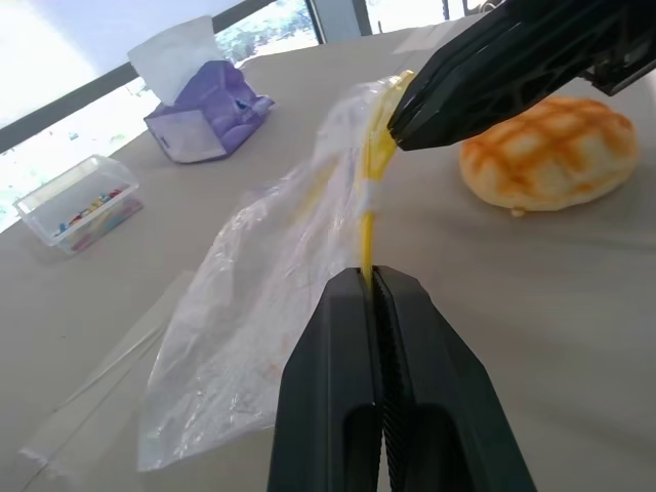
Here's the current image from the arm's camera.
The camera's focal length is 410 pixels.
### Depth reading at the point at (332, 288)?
About 0.083 metres

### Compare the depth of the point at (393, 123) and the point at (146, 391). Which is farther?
The point at (146, 391)

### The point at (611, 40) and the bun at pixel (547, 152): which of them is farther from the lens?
The bun at pixel (547, 152)

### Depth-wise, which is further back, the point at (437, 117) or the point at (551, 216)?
The point at (551, 216)

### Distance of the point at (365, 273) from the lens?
About 0.093 metres

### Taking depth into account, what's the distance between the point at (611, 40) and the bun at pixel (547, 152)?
About 0.097 metres

